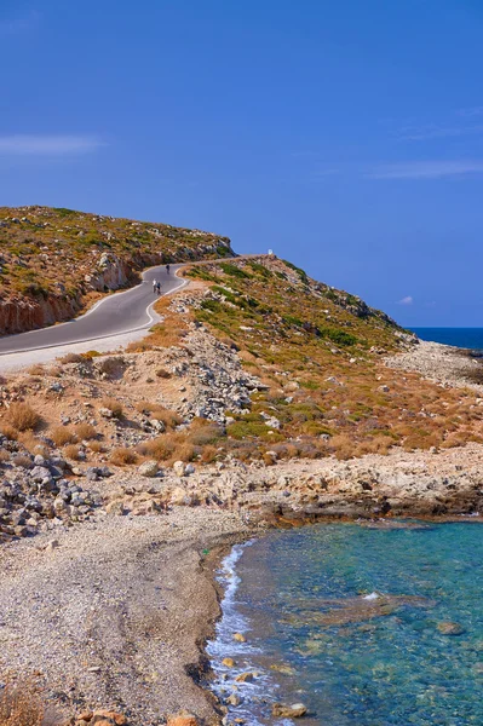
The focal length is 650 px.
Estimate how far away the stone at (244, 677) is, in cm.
981.2
